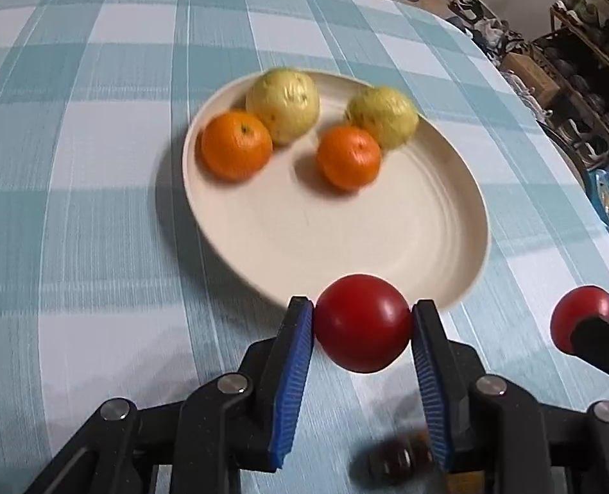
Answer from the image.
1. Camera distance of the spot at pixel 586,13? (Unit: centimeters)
I'd say 113.2 centimeters.
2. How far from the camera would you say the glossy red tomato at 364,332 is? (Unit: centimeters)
About 11.6 centimeters.
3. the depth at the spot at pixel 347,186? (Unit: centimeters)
Depth: 23.7 centimeters.
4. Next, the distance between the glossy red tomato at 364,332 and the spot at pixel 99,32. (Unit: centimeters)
Best guess: 32.0 centimeters.
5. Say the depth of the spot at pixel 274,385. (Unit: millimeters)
I'd say 86 millimeters.
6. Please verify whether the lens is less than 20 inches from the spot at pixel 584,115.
No.
